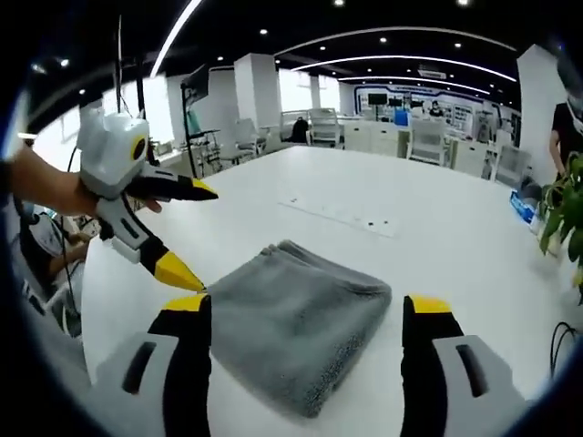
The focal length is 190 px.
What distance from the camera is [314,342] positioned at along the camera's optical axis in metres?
0.150

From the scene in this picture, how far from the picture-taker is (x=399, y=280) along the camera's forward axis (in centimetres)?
24.0

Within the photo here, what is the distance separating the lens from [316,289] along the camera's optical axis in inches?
8.04

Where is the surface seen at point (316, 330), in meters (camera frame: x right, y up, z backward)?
(0.014, -0.116, -0.163)

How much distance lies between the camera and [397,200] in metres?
0.447

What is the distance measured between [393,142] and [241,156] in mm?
2362

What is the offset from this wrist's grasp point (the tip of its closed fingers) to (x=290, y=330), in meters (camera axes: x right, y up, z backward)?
(-0.023, -0.062, -0.036)

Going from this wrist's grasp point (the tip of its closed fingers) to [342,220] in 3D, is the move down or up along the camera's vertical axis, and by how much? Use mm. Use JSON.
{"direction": "up", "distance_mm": 38}

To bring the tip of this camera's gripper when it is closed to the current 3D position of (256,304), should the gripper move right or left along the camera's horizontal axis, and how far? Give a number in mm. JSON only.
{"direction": "left", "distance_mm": 63}

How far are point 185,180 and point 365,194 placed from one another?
420 millimetres

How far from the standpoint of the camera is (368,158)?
0.808 metres

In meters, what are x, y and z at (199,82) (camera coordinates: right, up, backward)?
(-1.001, 1.275, -1.366)

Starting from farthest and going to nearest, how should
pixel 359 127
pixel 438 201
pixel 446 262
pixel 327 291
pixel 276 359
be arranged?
pixel 359 127 → pixel 438 201 → pixel 446 262 → pixel 327 291 → pixel 276 359

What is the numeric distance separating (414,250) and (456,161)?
2.415 meters

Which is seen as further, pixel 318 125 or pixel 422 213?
pixel 318 125

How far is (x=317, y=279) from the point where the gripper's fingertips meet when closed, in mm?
94

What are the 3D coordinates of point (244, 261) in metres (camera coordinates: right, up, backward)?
(-0.097, -0.083, -0.307)

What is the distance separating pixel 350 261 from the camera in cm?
28.8

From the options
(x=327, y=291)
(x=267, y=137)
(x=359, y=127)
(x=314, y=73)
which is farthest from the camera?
(x=314, y=73)

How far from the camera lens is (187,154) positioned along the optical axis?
75.36 inches

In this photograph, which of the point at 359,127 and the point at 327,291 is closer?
the point at 327,291

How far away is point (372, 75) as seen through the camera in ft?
17.268

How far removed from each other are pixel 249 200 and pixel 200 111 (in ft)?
15.694

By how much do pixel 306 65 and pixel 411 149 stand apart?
495.0 cm

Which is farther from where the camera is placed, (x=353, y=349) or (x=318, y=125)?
(x=318, y=125)

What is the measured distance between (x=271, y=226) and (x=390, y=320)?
0.934 ft

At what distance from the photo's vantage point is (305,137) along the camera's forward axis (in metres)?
2.844
